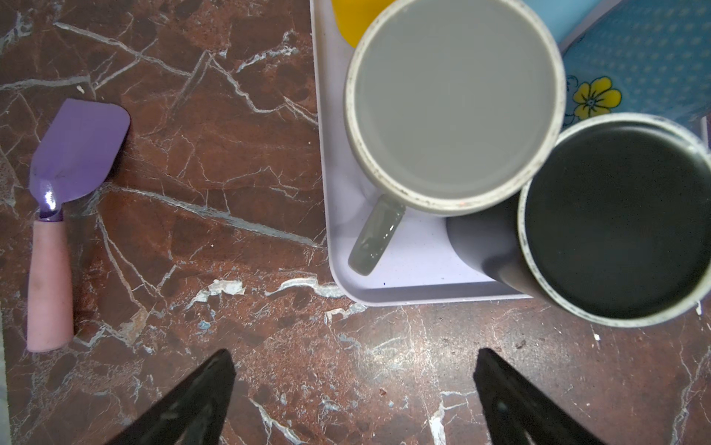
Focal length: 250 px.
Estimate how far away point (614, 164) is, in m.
0.100
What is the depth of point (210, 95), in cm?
21.6
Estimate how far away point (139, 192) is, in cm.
22.1
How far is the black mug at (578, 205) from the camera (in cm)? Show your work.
True size ≈ 7.1 cm
Opposite edges: (578, 123), (578, 315)
Size in pixels = 315 - 123 = 192 px
Depth = focal length × true size / size in pixels = 250 × 7.1 / 192 = 9.2 cm
